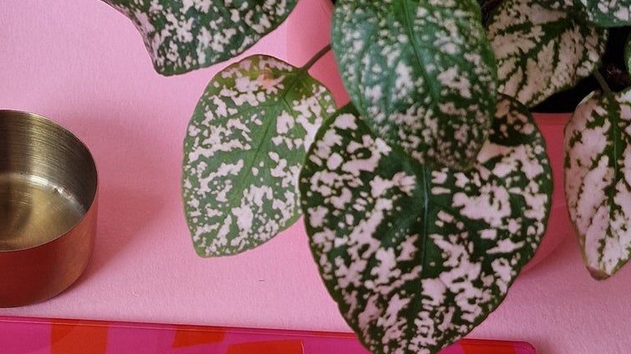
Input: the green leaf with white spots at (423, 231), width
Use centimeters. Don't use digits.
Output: Six centimetres.
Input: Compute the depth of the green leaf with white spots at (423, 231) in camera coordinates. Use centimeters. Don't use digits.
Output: Fifty centimetres.
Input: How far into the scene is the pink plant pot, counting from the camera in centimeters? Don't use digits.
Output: Sixty centimetres.
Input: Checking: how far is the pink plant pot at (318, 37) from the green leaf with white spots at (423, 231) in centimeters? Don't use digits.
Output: Twelve centimetres.
